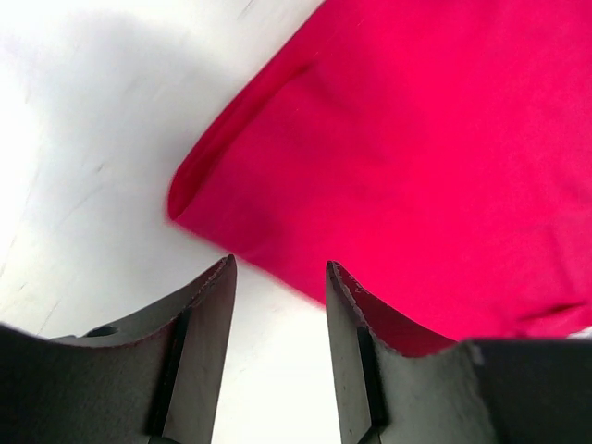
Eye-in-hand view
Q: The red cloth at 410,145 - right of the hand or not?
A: yes
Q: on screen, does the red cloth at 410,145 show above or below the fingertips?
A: above
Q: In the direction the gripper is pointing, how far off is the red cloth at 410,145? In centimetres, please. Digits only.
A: 12.2
